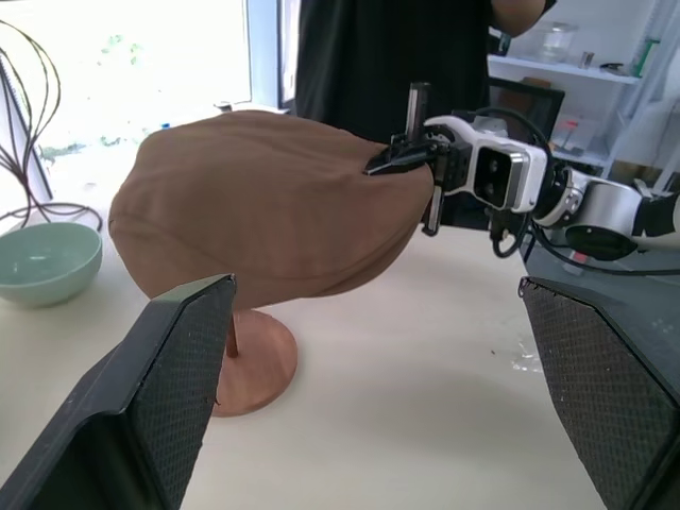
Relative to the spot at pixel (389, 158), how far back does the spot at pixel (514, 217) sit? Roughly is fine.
72 mm
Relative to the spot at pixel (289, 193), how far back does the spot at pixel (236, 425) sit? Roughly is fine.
101 mm
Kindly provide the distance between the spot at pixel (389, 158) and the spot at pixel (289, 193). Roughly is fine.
86 mm
